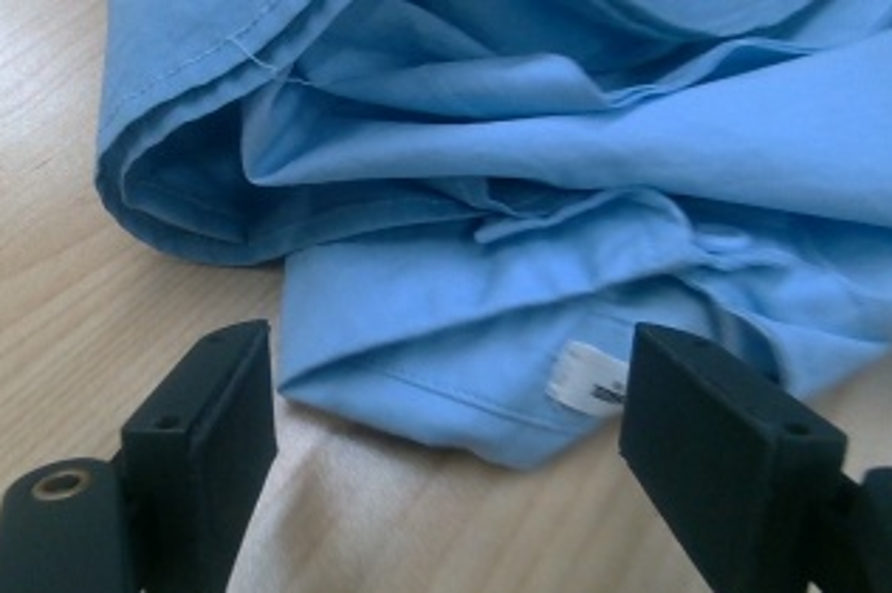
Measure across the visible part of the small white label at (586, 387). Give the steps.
Actual size ≈ 1.2 cm
Opposite edges: (577, 411), (602, 350)
Size in the image = √((602 − 577)² + (411 − 350)²) = 66 px
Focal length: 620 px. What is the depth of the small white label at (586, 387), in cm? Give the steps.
Depth = focal length × actual size / size in the image = 620 × 1.2 / 66 = 11.3 cm
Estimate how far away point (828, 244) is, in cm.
11.4
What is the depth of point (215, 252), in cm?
14.7
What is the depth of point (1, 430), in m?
0.134
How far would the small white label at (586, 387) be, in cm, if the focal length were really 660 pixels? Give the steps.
Depth = focal length × actual size / size in the image = 660 × 1.2 / 66 = 12.0 cm
